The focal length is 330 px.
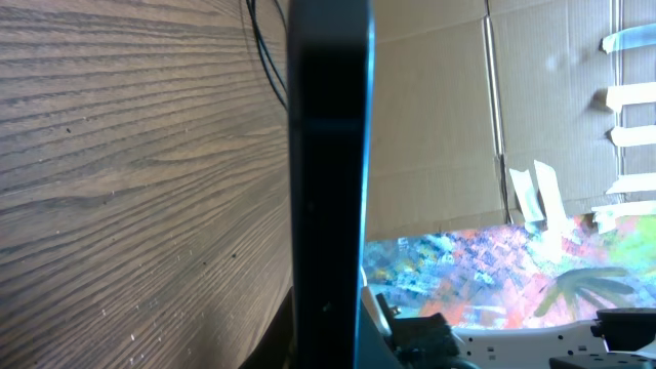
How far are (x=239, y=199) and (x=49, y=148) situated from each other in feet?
0.548

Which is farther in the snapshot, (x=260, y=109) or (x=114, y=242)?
(x=260, y=109)

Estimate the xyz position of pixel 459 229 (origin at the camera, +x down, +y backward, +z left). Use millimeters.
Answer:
(139, -1060, -417)

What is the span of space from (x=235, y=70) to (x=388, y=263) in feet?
3.079

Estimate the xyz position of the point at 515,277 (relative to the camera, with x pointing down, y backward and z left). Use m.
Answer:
(0.301, -1.086, -0.611)

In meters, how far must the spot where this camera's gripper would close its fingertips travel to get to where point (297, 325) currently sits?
0.037

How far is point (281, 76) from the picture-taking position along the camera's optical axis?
47.9 centimetres

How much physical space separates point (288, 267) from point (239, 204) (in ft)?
0.408

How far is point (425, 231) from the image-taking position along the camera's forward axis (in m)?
1.078

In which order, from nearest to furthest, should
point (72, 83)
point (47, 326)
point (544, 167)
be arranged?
point (47, 326) < point (72, 83) < point (544, 167)

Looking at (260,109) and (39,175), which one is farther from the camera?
(260,109)

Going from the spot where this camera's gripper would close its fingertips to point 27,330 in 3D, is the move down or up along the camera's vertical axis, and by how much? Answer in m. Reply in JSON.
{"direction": "down", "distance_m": 0.021}

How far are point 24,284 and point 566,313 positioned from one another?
137.9 cm

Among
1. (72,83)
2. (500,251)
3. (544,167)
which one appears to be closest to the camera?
(72,83)

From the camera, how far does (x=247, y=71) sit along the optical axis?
371 millimetres

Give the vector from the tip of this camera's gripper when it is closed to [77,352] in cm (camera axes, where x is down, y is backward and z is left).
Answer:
(3.8, -4.6, 10.7)

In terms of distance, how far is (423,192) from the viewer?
3.409 ft

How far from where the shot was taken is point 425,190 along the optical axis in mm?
1036

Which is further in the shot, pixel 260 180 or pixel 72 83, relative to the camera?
pixel 260 180

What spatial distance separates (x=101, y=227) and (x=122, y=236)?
0.013 meters

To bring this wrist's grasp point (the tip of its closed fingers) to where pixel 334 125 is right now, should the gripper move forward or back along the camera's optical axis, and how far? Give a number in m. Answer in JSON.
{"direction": "back", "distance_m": 0.047}

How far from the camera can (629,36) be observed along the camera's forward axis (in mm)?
860

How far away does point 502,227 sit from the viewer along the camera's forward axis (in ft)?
3.428

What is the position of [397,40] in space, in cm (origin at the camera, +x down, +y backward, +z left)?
(-40.9, -93.6, -19.2)

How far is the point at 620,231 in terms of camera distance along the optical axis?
39.28 inches

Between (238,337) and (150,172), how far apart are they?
0.148 metres

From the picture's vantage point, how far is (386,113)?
0.985m
